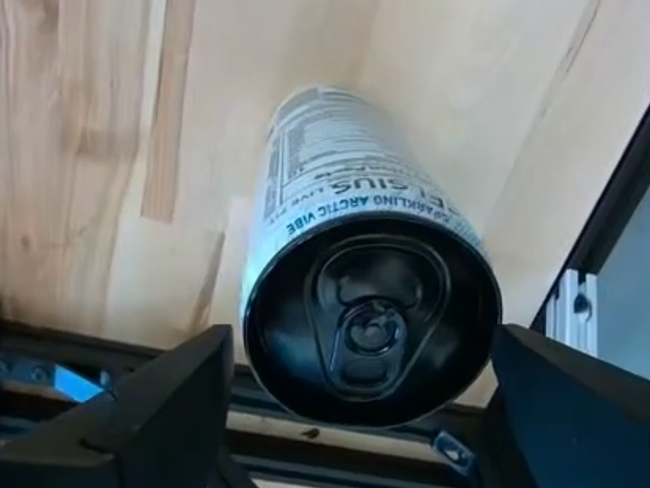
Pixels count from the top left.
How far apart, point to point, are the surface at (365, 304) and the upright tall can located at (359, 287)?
Around 0.4 cm, point to point.

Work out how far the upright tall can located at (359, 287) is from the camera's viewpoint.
I'd estimate 10.5 cm.

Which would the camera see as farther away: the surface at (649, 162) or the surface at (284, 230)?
The surface at (649, 162).

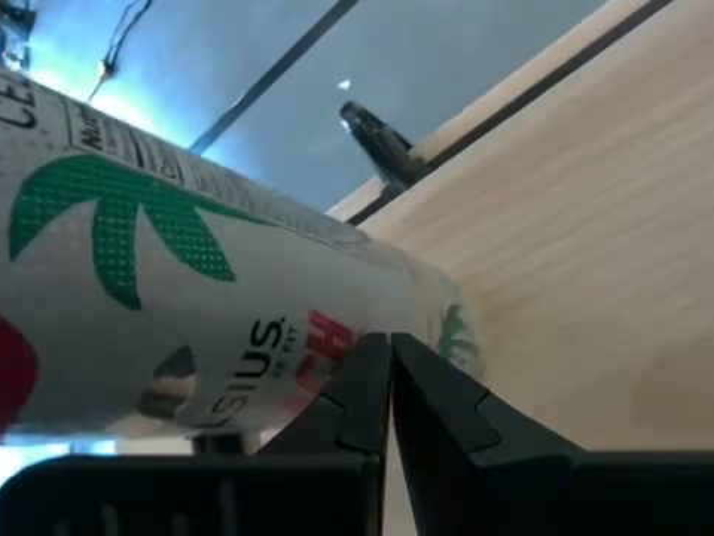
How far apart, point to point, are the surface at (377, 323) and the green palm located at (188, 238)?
Around 5.1 cm, point to point.

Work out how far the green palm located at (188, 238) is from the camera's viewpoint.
I'd estimate 8.0 cm.

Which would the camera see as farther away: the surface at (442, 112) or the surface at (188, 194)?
The surface at (442, 112).

